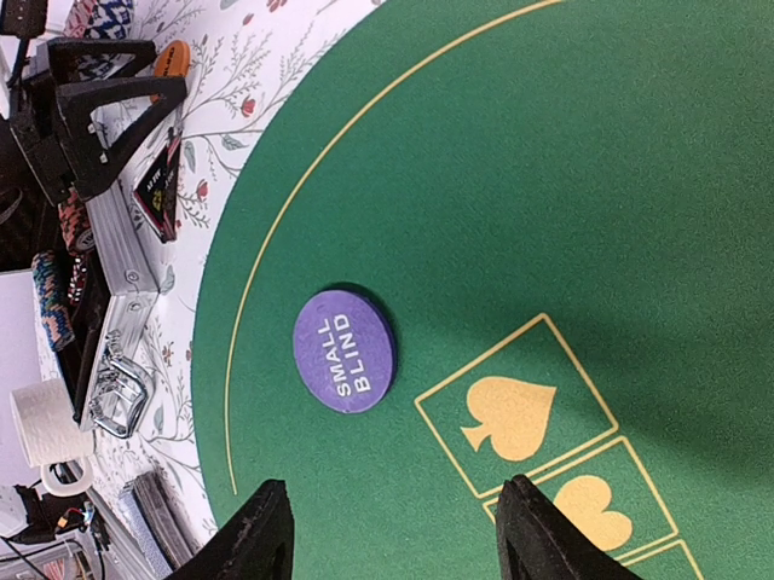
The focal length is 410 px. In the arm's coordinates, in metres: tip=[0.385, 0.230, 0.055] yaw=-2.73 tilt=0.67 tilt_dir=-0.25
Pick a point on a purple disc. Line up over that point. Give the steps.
Purple disc: at (342, 337)
Spot straight below the gripper: (463, 436)
Error right in the image ≈ -0.045 m
Error up in the image ≈ 0.033 m
Image right, in the arm's axes = (cos(yaw), sin(yaw)) = (cos(-2.73), sin(-2.73)) = (-0.916, -0.400)
Image up, in the arm's axes = (-sin(yaw), cos(yaw)) = (0.400, -0.916)
Move = error right * image right + error up * image up = -0.045 * (-0.916, -0.400) + 0.033 * (0.400, -0.916) = (0.054, -0.012) m
New position = tip + move = (0.385, 0.230) + (0.054, -0.012) = (0.439, 0.218) m
Distance to move = sqrt(0.054^2 + (-0.012)^2) = 0.055 m
Lined up to begin with (within 0.02 m)? 0.055 >= 0.02, so no
